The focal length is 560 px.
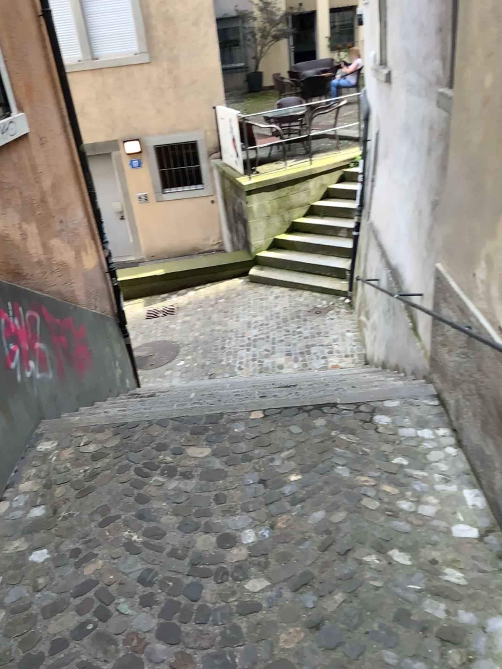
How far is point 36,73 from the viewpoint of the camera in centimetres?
381

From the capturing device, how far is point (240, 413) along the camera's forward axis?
11.0 feet

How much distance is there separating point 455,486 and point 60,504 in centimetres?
191

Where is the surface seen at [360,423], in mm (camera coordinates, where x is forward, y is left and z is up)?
(3121, -624, -541)

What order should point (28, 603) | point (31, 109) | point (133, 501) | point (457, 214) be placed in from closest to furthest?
point (28, 603), point (457, 214), point (133, 501), point (31, 109)

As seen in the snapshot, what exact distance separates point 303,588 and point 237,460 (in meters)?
0.87

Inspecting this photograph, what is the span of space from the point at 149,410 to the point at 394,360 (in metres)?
2.19

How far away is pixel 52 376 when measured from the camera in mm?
3734

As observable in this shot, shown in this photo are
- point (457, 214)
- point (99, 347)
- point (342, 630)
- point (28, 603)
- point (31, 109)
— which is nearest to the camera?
point (342, 630)

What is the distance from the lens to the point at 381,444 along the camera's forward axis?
293 centimetres

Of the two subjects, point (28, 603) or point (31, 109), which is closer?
point (28, 603)

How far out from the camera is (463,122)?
7.64ft

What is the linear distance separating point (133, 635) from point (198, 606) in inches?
10.2

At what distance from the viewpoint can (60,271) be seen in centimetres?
433

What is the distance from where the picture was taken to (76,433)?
3.30 m

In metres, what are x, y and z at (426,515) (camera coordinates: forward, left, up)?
(2.45, -0.78, -0.83)

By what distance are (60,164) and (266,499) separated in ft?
10.7

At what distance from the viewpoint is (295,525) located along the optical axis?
2.49m

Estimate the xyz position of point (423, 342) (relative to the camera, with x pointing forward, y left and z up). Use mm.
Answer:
(3770, -1180, -103)

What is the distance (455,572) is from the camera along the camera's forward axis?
2.17 metres

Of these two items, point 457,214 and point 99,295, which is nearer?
point 457,214

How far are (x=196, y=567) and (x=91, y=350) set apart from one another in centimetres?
246

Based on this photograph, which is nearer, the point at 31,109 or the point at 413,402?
the point at 413,402
